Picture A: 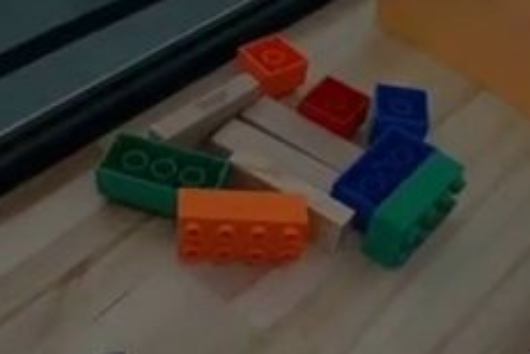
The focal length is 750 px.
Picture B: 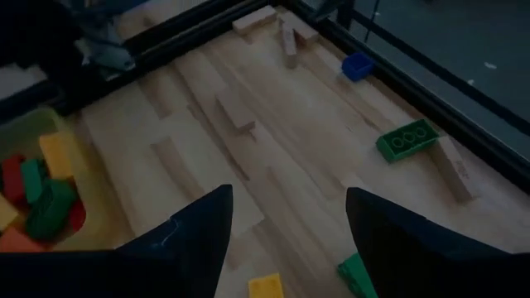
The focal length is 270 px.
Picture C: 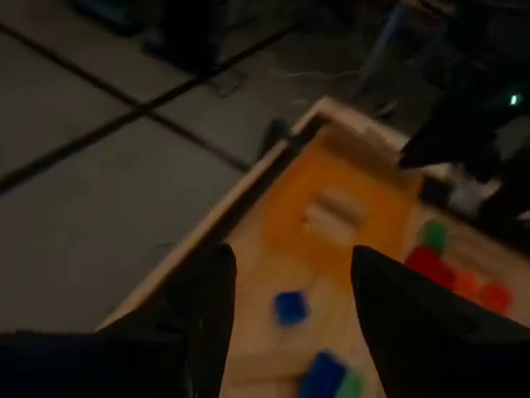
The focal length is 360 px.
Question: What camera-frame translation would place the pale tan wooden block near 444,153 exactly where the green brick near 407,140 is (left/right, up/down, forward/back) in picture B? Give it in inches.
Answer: Left: 1.2 inches; up: 0.6 inches; forward: 0.8 inches.

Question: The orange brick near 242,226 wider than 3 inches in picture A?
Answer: No.

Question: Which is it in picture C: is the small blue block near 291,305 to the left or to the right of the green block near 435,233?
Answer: Left.

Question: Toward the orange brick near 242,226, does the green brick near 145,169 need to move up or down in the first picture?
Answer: Down.

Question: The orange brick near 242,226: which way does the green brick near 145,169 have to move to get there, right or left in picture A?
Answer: Right.

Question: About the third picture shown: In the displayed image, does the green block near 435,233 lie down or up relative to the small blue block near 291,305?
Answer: Up.

